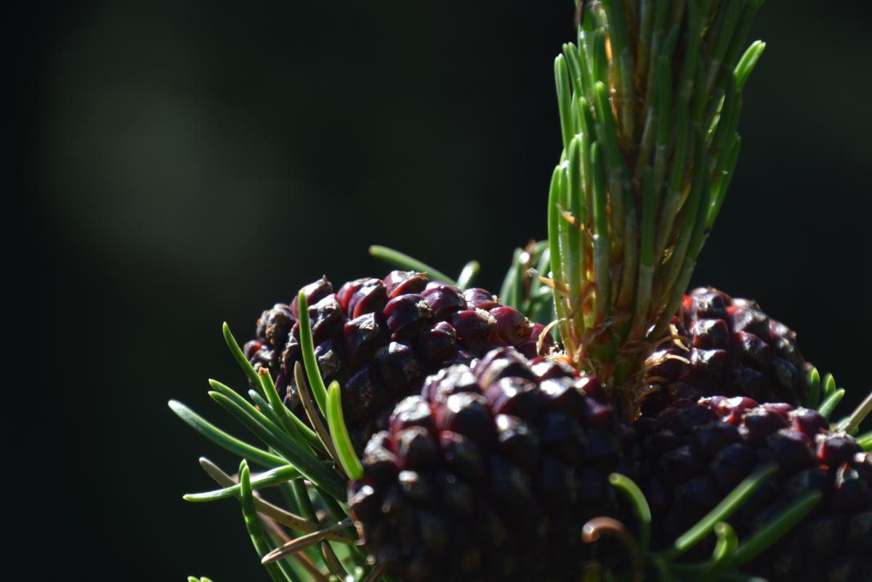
The depth of the green pine needle @ (310, 355) is 0.193 metres.
The estimated depth of the spot at pixel (586, 337) from the camera is 0.197 metres.
The actual distance between the spot at pixel (567, 303) and the green pine needle @ (310, 355) is close to 0.038 metres.
Between the spot at pixel (404, 340) and the spot at pixel (705, 82), the distance is 0.056 metres.
Measured from the camera, the spot at pixel (567, 303) is 0.202 metres away.
